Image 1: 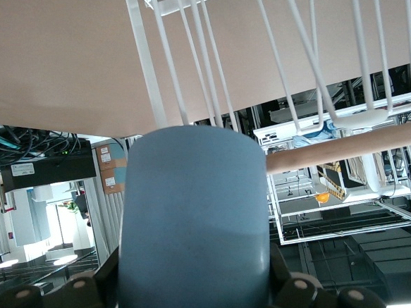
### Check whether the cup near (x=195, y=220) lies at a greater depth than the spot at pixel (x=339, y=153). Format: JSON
{"value": false}

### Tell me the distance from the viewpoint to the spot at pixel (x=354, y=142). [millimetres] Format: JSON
{"value_mm": 156}

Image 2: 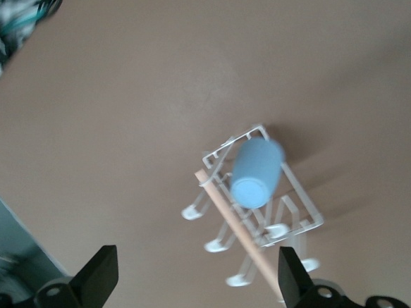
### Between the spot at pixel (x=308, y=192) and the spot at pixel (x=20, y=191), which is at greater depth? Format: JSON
{"value": "spot at pixel (x=20, y=191)"}

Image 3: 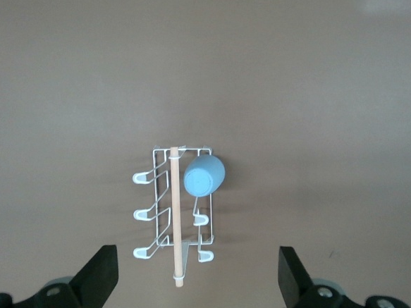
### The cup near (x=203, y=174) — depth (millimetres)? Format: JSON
{"value_mm": 480}

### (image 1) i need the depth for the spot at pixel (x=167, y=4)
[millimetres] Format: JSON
{"value_mm": 260}

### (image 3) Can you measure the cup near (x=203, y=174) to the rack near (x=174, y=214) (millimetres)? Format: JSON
{"value_mm": 84}

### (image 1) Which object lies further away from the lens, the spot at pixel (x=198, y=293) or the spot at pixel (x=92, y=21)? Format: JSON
{"value": "spot at pixel (x=92, y=21)"}

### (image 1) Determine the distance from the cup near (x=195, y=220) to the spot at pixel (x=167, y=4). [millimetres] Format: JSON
{"value_mm": 234}

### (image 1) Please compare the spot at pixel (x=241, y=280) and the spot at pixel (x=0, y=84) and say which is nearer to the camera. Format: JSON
{"value": "spot at pixel (x=241, y=280)"}

